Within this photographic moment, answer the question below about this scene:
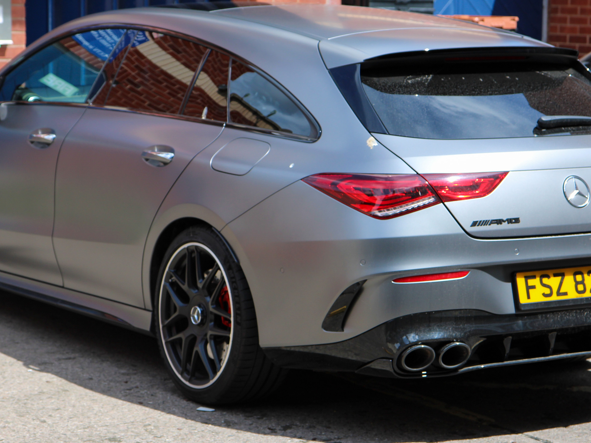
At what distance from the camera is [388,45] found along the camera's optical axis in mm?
4562

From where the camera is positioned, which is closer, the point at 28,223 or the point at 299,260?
the point at 299,260

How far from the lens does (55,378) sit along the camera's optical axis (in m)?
5.18

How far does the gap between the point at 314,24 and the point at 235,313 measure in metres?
1.29

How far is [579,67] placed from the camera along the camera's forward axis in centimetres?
495

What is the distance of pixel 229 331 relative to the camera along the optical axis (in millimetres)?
4640

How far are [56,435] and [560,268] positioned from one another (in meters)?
1.94

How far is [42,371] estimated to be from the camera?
17.3 ft

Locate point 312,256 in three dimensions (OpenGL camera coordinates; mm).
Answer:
(60, -123, -4245)

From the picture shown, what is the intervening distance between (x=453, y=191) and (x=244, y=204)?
2.62ft

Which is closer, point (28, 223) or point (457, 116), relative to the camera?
point (457, 116)

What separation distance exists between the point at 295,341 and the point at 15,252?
198 centimetres

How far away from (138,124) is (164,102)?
15 cm

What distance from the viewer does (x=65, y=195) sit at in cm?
539

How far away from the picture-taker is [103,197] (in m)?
5.18

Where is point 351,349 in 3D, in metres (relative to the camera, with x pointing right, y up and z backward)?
(0.20, -0.45, -4.27)

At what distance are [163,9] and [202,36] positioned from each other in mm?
542

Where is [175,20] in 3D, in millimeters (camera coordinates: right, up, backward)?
(-534, 890, -5326)

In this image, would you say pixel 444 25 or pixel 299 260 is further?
pixel 444 25

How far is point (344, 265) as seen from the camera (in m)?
4.17

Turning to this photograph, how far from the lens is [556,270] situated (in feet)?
14.3
